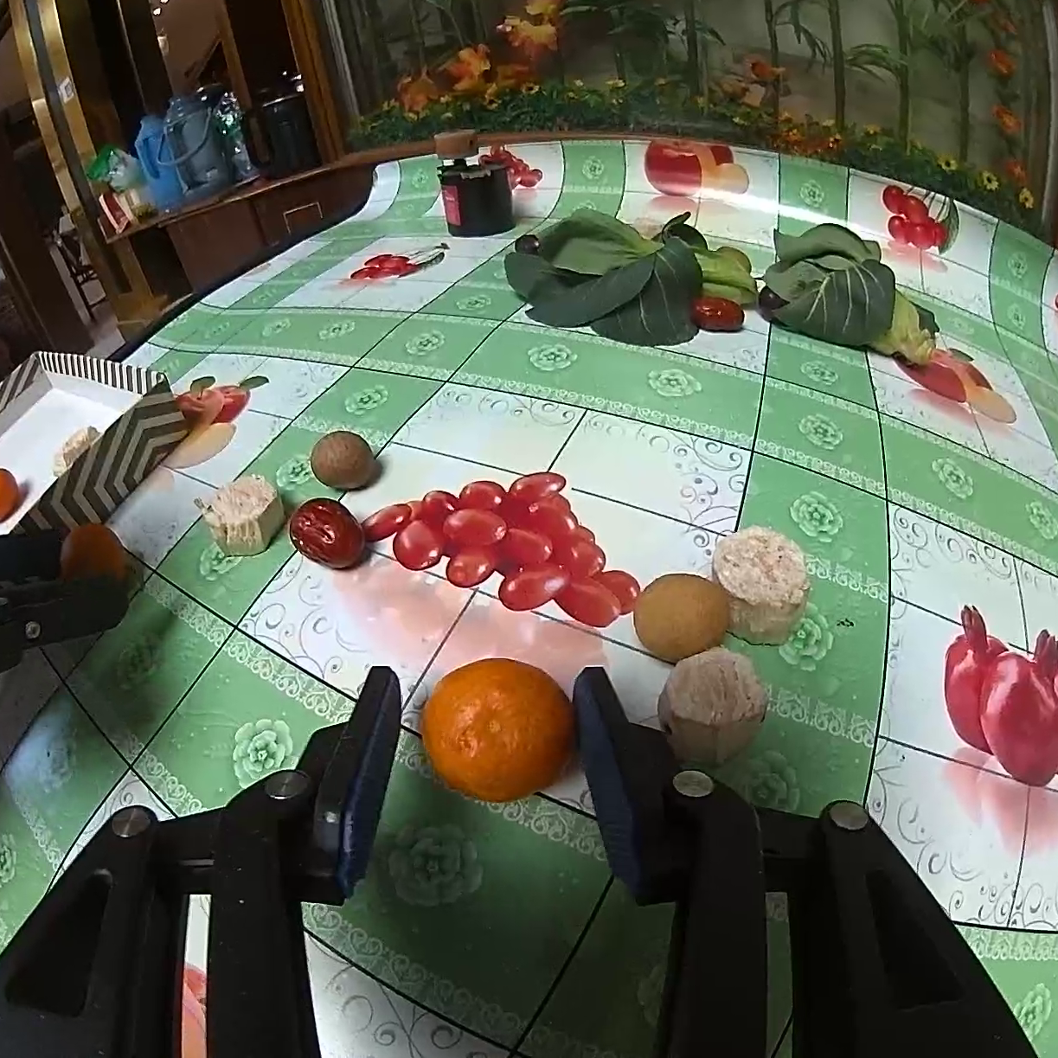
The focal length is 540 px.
In image coordinates where y increases downward, which object has the smaller y value: the orange near x=495, y=724 or the small brown fruit near x=341, y=458?
a) the small brown fruit b) the orange

a

If you scatter-plot the objects' pixel coordinates on matplotlib's default y-up axes without inverting them, which of the small brown fruit near x=341, y=458 or the orange near x=495, y=724 is plotted lower?
a) the small brown fruit b) the orange

a

